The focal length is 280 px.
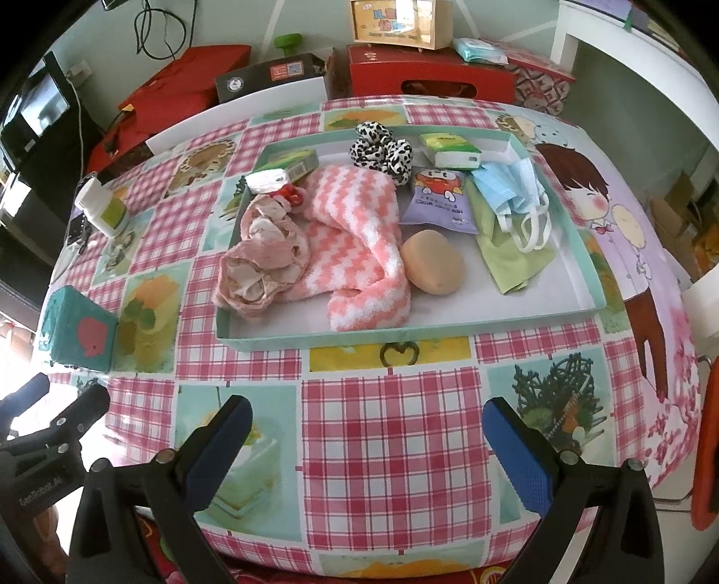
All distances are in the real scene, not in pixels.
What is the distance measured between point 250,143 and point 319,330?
0.312 metres

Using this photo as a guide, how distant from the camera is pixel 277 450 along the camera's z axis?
16.6cm

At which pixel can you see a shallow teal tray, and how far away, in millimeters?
(404,335), 170 millimeters

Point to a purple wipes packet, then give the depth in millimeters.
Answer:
(438,200), 206 millimeters

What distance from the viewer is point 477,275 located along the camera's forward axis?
201 millimetres

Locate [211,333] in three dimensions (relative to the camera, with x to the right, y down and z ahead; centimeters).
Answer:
(-12.9, 1.4, 20.8)

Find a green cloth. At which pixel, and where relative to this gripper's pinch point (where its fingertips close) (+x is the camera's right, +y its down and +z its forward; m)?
[512,251], offset (0.119, -0.089, 0.066)

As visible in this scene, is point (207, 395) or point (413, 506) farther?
point (207, 395)

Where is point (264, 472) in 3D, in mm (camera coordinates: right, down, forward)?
(-69, 107, 160)

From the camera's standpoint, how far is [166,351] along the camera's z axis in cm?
20.6

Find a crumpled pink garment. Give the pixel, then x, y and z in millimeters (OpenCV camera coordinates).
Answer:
(265, 256), at (-67, -41, 177)

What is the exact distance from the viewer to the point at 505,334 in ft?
0.604

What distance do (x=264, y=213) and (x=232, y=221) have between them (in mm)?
89

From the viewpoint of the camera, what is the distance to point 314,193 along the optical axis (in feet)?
0.709

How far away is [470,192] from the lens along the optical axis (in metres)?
0.221

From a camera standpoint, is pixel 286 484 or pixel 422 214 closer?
pixel 286 484

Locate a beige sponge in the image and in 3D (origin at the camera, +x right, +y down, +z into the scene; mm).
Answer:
[432, 262], at (46, -37, 180)

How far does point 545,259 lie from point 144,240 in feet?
1.498

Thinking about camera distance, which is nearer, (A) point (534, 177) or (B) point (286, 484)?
(B) point (286, 484)

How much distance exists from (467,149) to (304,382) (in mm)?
250

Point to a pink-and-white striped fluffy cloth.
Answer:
(359, 242)

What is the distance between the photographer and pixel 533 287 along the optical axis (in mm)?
193

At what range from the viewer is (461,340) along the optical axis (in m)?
0.186
